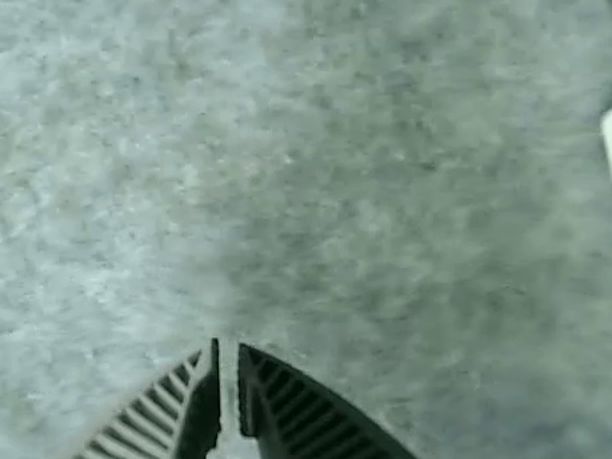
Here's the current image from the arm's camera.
**Question:** what depth is pixel (515, 426) at
Use centimetres.
**Answer:** 14.7 cm

**Question:** how far apart pixel (515, 426) and pixel (386, 43)
Use centimetres.
**Answer:** 10.0 cm

**Question:** Distance of pixel (558, 124) from the lens in centimetres?
**Answer:** 15.2 cm

**Question:** How far away does pixel (132, 250) sit from the point where this was shot in centimetres?
**Answer:** 15.4 cm

**Question:** Along the viewing direction, how far away is pixel (607, 114) in centimetres?
**Answer:** 15.1 cm

